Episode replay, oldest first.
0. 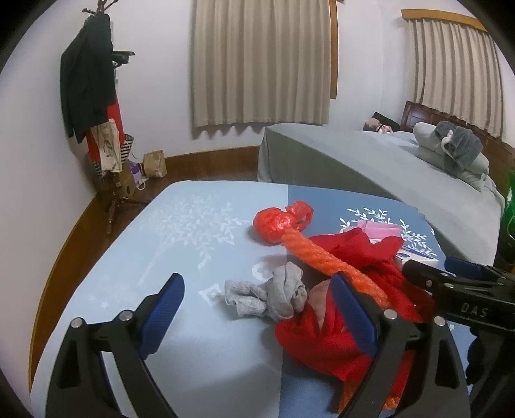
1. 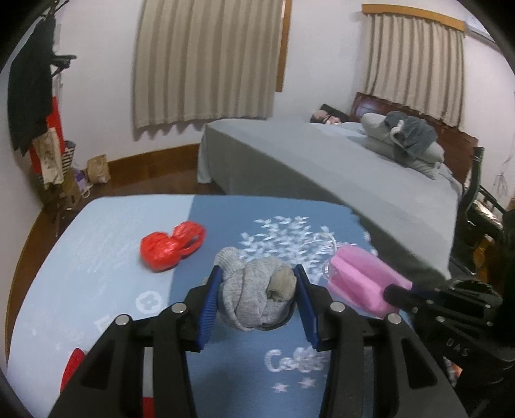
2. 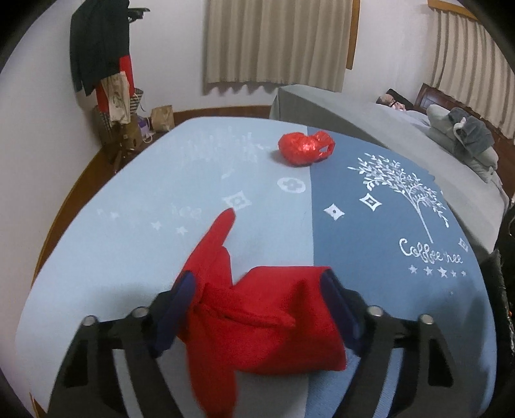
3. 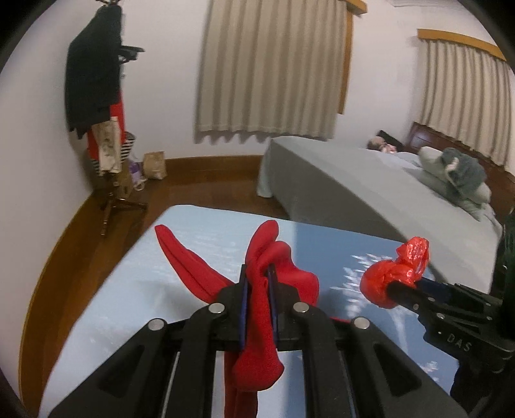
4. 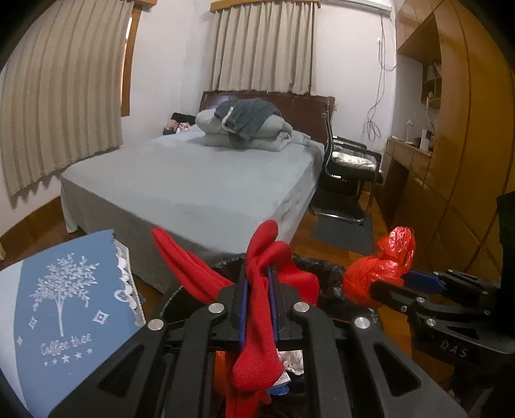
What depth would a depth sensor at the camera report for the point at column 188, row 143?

163.3cm from the camera.

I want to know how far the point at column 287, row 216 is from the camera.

Roughly 89.7cm from the viewpoint.

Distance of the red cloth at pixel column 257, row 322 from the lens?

Its depth is about 7.8cm.

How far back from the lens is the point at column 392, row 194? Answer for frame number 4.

I'd say 157.9cm.

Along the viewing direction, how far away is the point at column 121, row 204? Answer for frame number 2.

I'd estimate 18.7cm.

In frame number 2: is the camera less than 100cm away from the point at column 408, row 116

no

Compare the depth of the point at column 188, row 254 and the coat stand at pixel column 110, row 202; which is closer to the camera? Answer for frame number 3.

The point at column 188, row 254 is the nearer one.

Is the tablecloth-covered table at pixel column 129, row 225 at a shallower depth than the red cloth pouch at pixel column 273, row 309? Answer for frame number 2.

no

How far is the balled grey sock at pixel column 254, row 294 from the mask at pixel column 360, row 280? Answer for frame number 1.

That's roughly 11.1cm.

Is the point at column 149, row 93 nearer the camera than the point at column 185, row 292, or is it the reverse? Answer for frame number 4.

The point at column 185, row 292 is closer to the camera.

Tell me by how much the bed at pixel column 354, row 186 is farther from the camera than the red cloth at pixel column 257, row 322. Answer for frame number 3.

The bed at pixel column 354, row 186 sits 74.2cm further back.

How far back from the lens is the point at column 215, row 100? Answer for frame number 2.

The point at column 215, row 100 sits about 170.4cm away.

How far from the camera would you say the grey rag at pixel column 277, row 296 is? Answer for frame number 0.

Estimated at 15.1cm.

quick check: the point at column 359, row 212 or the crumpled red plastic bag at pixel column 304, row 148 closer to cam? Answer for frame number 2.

The point at column 359, row 212 is the nearer one.

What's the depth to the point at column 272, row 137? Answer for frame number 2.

32.7cm.

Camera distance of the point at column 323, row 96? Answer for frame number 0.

Roughly 187.2cm from the viewpoint.

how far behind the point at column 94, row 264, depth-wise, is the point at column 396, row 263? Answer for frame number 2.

Close to 2.6cm.

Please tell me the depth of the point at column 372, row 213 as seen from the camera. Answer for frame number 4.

Around 172.9cm.

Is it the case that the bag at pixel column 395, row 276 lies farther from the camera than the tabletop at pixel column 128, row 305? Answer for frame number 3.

no

